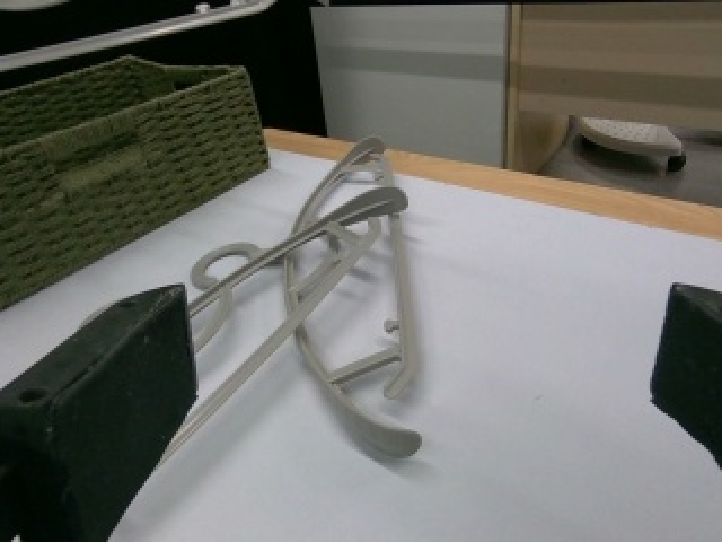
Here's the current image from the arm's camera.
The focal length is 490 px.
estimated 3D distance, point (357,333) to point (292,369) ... 5.2 centimetres.
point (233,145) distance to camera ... 56.1 centimetres.
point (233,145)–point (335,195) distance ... 13.7 centimetres.
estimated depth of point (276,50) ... 149.3 centimetres.
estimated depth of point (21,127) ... 61.8 centimetres.
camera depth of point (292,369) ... 32.9 centimetres.
